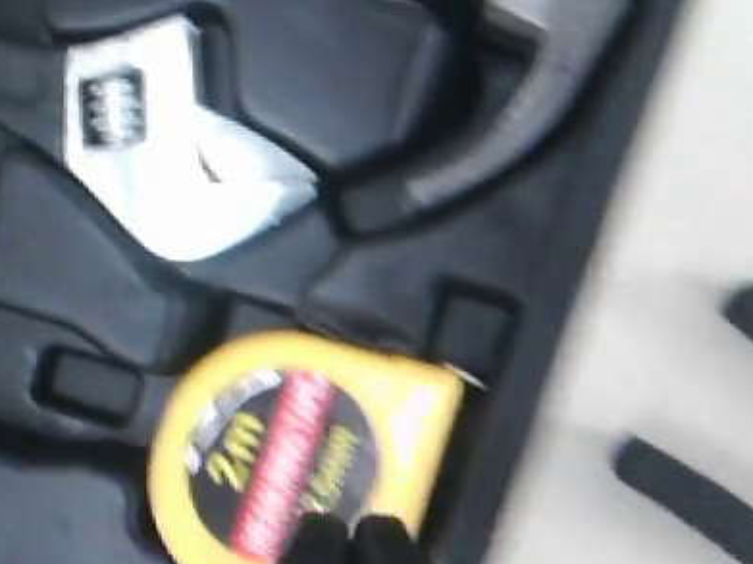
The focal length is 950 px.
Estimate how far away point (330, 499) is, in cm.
19.2
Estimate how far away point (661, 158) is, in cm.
21.3
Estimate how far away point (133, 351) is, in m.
0.204
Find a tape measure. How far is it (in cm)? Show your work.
Position in the image: (274, 453)
Opposite edges: (160, 429), (422, 514)
Apparent size = sqrt((422 - 160)**2 + (514 - 429)**2) = 275 px
True size ~ 5.7 cm
Distance from the camera = focal length * true size / apparent size = 950 * 5.7 / 275 = 19.7 cm
